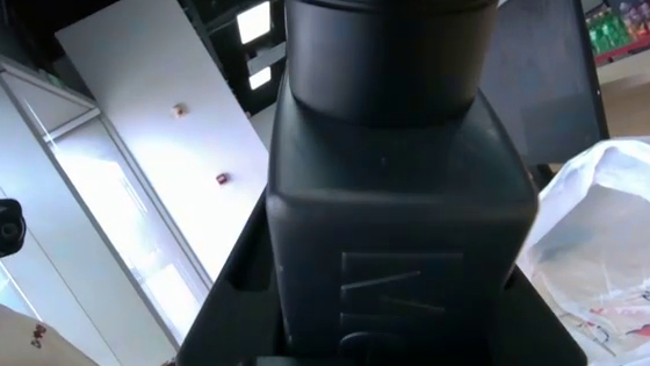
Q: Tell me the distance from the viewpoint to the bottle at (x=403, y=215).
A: About 0.05 metres.
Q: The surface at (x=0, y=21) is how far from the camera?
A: About 2.94 metres.
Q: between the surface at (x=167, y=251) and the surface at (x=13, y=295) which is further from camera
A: The surface at (x=167, y=251).
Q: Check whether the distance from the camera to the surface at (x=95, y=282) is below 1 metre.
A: No.
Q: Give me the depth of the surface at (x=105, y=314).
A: About 2.38 metres.
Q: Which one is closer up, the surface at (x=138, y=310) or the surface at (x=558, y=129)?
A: The surface at (x=558, y=129).
